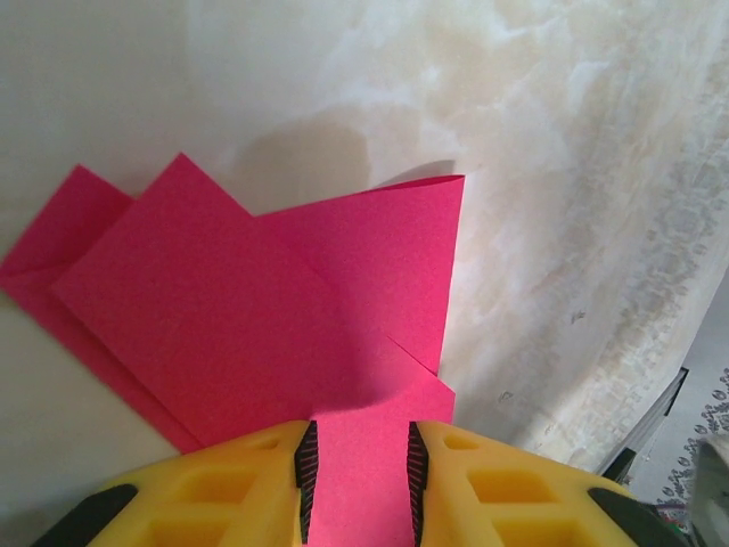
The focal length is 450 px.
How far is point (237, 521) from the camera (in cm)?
5.6
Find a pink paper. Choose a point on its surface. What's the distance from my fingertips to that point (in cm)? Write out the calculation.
Where the fingertips would meet: pixel (360, 441), depth: about 9.4 cm
Pink paper: pixel (213, 313), depth: about 6.8 cm
Forward = object depth - fingertip depth = 6.8 - 9.4 = -2.6 cm
Right of the fingertips: about -2.2 cm
Down from the fingertips: about -2.9 cm
Straight-line distance = sqrt(forward^2 + right^2 + down^2) = sqrt((-2.6)^2 + (-2.2)^2 + (-2.9)^2) = 4.5 cm
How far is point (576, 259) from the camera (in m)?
0.164
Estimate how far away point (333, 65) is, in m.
0.066
